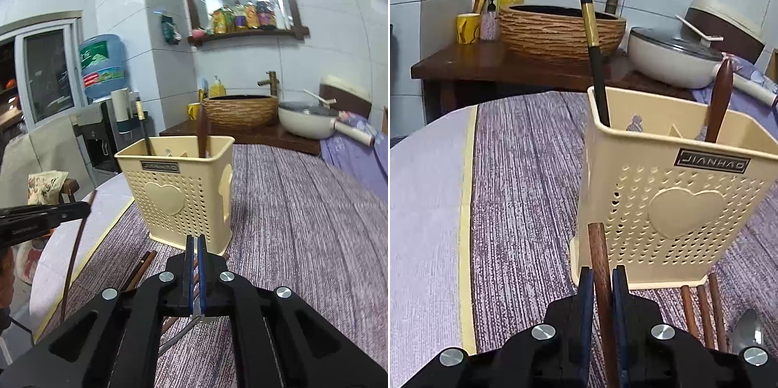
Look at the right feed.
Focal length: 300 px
Report the depth value at the wooden counter seen at <507, 65>. Answer in a sentence. Answer: The range from the camera to the wooden counter seen at <507, 65> is 728 mm.
Kindly provide the distance between the wooden counter seen at <507, 65> and the black-and-gold chopstick seen at <595, 60>. Answer in a sentence. Answer: The wooden counter seen at <507, 65> and the black-and-gold chopstick seen at <595, 60> are 630 mm apart.
So how far away from us is the spoon seen at <746, 331> in this picture? Answer in a sentence. Answer: The spoon seen at <746, 331> sits 224 mm from the camera.
